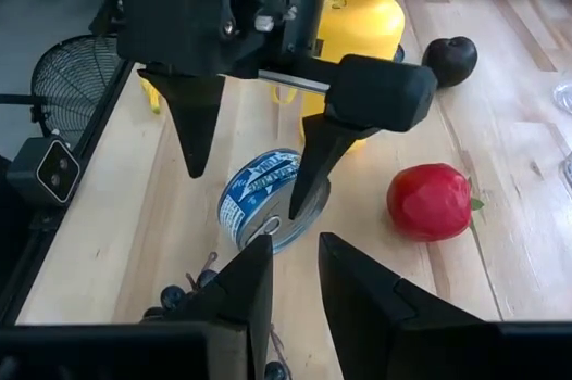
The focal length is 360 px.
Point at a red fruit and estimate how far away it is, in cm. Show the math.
Position in the image: (429, 194)
Edge pixels: (429, 164), (429, 240)
Size in pixels = 240 - 164 = 76 px
Physical size: about 5.9 cm
Depth = focal length * physical size / size in pixels = 360 * 5.9 / 76 = 27.9 cm
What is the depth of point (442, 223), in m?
0.26
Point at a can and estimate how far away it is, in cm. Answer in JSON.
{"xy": [255, 199], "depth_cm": 23.4}
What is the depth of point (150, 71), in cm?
21.6
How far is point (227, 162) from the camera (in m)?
0.35
